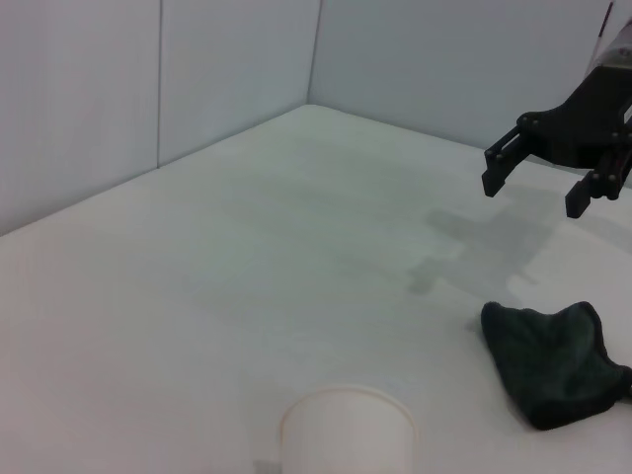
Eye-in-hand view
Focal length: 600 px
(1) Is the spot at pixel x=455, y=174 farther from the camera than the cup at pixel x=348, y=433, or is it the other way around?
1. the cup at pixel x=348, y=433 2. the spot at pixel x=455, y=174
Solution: 2
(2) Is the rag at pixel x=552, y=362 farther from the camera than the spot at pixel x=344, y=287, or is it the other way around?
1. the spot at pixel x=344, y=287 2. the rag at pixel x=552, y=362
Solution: 1
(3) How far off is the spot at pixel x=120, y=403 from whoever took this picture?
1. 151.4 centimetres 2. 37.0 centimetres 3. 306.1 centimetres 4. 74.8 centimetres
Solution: 2
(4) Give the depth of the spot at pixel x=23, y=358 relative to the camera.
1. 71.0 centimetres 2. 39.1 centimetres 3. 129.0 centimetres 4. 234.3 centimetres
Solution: 2
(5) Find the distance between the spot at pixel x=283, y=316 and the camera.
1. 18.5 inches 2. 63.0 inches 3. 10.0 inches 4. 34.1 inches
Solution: 1
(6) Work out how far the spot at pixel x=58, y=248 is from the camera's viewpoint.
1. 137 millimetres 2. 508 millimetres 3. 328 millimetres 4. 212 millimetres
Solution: 2
